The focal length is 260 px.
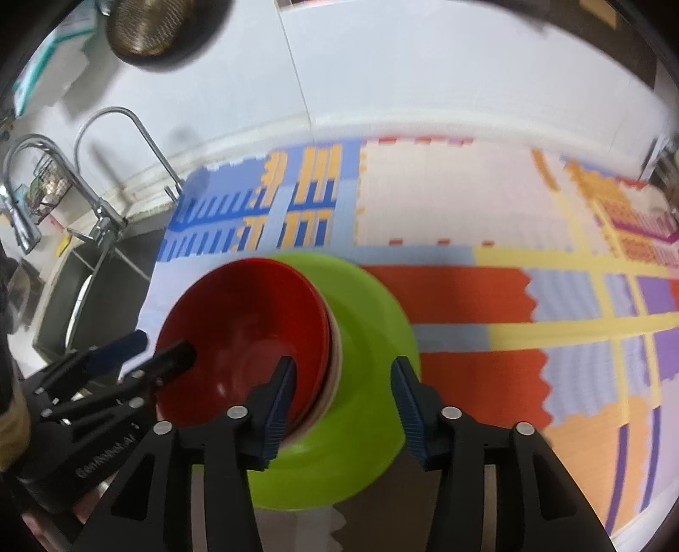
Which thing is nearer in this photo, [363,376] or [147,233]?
[363,376]

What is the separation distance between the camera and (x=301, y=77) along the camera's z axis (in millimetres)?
272

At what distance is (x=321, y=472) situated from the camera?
0.492 feet

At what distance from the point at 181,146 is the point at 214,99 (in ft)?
0.42

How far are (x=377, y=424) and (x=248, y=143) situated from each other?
42.7 cm

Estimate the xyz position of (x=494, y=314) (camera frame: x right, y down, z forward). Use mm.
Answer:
(132, 19, 202)

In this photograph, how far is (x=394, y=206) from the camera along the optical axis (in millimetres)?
280

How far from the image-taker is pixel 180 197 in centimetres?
33.6

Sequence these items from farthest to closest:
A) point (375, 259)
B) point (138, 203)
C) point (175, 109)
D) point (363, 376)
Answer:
point (138, 203) → point (175, 109) → point (375, 259) → point (363, 376)

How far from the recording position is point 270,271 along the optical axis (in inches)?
6.27

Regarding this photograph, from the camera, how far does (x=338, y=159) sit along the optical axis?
33.6 cm

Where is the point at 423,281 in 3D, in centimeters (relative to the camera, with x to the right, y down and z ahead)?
(7.2, -1.0, 23.0)

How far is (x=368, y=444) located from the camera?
0.15m

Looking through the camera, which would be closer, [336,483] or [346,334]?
[336,483]

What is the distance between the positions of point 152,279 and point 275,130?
0.962ft

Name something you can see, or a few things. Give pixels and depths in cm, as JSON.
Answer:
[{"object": "mat", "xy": [467, 297], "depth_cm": 21.4}]

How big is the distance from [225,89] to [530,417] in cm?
53.8

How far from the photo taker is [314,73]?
266mm
